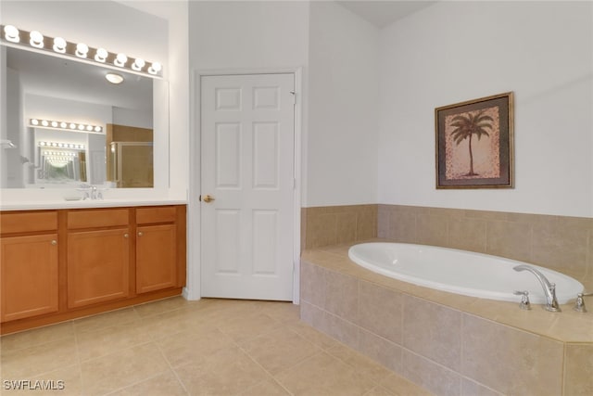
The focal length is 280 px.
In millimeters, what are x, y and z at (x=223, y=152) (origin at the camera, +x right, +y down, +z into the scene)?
(-639, -399, 2459)

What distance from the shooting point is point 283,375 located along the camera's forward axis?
1479 millimetres

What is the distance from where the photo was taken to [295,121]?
2.39 metres

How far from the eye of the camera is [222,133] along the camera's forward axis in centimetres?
246

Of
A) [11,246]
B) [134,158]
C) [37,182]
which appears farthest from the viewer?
[134,158]

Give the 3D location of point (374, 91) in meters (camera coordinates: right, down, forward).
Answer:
(0.80, -1.09, 2.87)

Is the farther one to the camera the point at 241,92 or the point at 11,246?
the point at 241,92

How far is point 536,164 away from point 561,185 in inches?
7.6

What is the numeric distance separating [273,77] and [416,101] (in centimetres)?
134

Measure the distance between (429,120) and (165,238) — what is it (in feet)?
8.43

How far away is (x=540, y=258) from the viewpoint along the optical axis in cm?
189

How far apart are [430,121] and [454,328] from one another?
186 cm

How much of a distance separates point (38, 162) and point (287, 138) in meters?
2.04

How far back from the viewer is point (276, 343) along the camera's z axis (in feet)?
5.86

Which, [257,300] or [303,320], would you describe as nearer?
[303,320]

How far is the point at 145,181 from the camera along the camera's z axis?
280 cm

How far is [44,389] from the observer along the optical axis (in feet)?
4.48

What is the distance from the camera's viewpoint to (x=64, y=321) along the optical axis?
80.4 inches

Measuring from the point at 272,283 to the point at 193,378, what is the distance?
3.56 ft

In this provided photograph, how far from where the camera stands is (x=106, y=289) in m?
2.15

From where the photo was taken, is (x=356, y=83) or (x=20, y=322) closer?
(x=20, y=322)

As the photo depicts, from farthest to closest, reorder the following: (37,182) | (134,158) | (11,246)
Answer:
(134,158) → (37,182) → (11,246)

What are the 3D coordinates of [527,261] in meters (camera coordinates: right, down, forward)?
(1.61, 0.44, 1.95)
